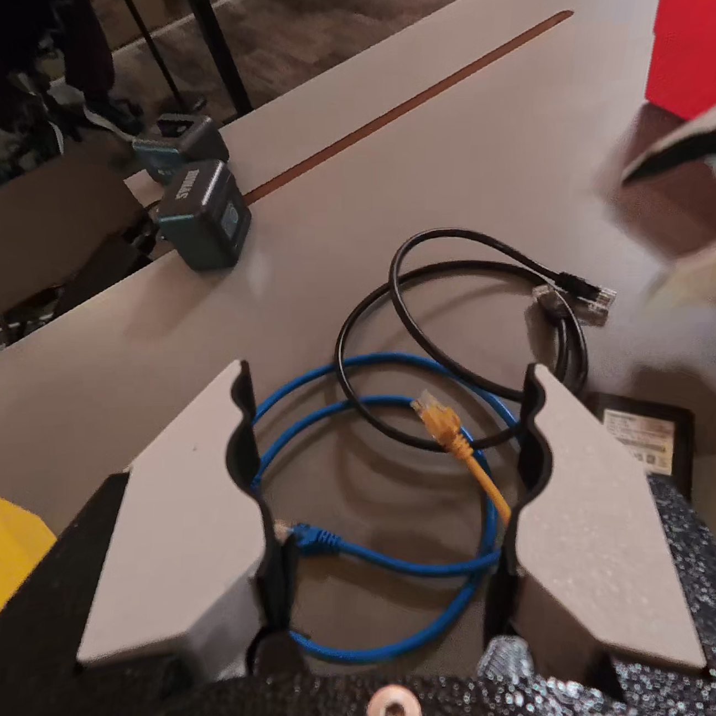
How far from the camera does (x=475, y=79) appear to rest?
517 mm

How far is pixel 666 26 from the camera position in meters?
0.368

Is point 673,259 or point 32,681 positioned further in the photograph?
point 673,259

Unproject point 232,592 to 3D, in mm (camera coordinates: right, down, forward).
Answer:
(-18, 35, 64)

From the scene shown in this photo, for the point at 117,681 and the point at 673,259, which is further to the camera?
the point at 673,259

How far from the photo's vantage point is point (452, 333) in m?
0.310

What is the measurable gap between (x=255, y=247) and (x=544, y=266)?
0.250 meters

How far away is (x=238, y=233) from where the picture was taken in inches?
16.43

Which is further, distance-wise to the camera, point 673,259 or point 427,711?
point 673,259

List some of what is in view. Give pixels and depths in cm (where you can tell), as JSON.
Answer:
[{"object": "black cord", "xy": [449, 233]}, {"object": "black switch", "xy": [645, 435], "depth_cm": 21.2}, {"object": "brown strip", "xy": [409, 104], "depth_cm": 51.8}, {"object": "blue cord", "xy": [432, 570]}, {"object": "yellow cord", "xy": [444, 432]}]

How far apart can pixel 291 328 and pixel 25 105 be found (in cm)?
147.2

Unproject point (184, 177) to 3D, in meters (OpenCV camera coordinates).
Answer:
(-0.141, -0.145, 0.399)

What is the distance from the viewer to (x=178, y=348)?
0.366 metres

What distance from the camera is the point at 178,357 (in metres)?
0.359

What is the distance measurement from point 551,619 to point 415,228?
359mm

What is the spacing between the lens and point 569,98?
0.454 m

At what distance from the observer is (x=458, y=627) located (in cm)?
19.8

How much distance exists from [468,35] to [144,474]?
67.5 centimetres
